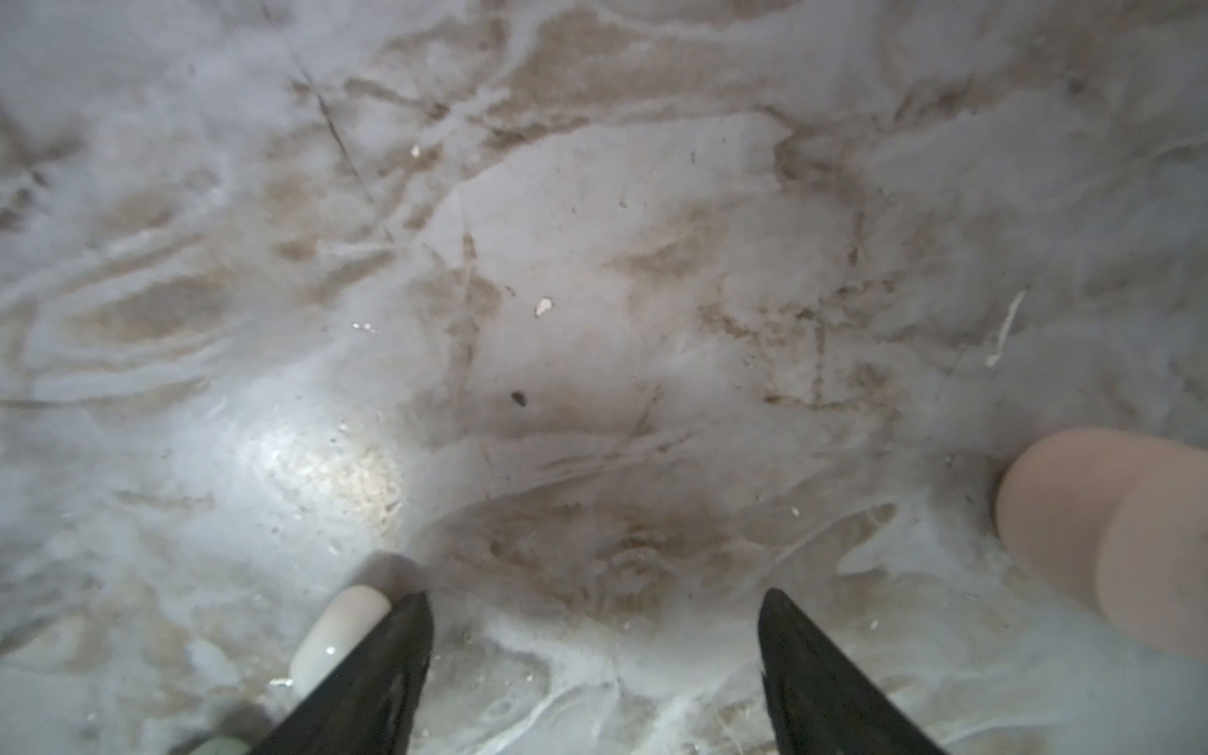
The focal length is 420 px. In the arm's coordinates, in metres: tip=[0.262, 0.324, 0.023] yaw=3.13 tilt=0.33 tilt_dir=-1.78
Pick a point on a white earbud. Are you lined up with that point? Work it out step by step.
White earbud: pixel (343, 628)
Spot straight below the gripper: (588, 594)
Gap right in the picture ≈ -0.056 m
Gap up in the picture ≈ -0.004 m
Picture right, in the arm's axes = (cos(yaw), sin(yaw)) = (cos(3.13), sin(3.13)) = (-1.000, 0.012)
Picture up, in the arm's axes = (-sin(yaw), cos(yaw)) = (-0.012, -1.000)
Move = gap right * picture right + gap up * picture up = -0.056 * (-1.000, 0.012) + (-0.004) * (-0.012, -1.000) = (0.056, 0.003) m
Target = tip + move = (0.262, 0.324) + (0.056, 0.003) = (0.318, 0.327) m
Distance to move = sqrt(0.056^2 + 0.003^2) = 0.056 m
Lined up (within 0.02 m)? 0.056 >= 0.02, so no
